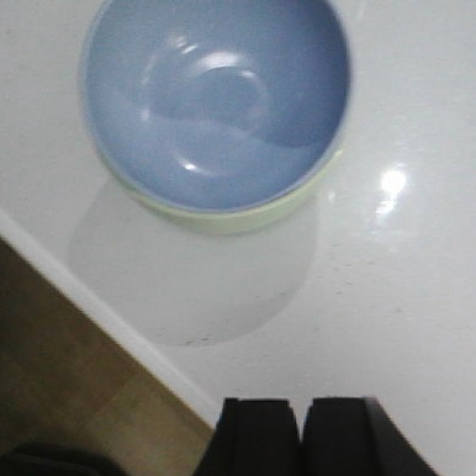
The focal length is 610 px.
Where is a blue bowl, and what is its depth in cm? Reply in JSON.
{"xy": [215, 99], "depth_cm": 35.7}
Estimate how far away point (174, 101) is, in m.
0.350
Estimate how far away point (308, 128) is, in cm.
33.8
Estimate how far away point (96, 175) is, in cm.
36.8
